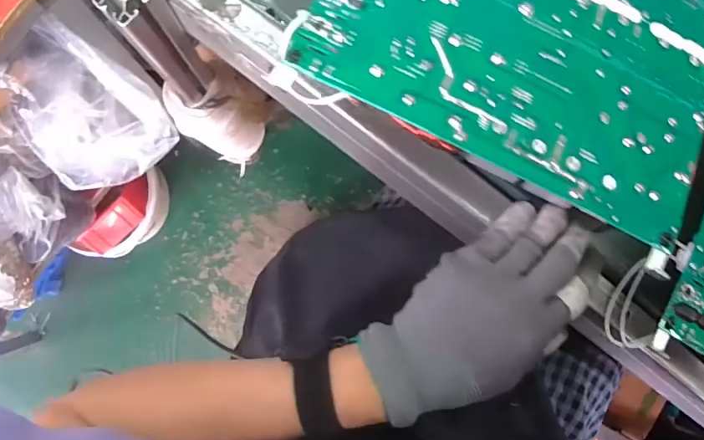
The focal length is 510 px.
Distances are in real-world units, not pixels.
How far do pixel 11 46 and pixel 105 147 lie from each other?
8.33 inches

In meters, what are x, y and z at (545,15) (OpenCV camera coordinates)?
(0.108, -0.104, 0.246)

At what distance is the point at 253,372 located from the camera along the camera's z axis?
0.939 feet

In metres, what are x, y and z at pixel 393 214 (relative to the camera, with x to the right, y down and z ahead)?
(0.038, -0.004, 0.471)

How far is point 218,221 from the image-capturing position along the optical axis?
106.6cm

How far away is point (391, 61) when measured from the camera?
24.6cm

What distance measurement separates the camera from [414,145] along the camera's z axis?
306 millimetres

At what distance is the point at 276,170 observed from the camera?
106.6 centimetres

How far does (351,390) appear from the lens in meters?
0.28

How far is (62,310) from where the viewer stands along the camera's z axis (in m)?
1.04

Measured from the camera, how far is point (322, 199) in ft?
3.51

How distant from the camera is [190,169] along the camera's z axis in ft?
3.47

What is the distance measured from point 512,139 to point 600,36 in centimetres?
8.2

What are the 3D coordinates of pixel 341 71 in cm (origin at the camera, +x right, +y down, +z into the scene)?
(-0.5, -7.4, 24.8)
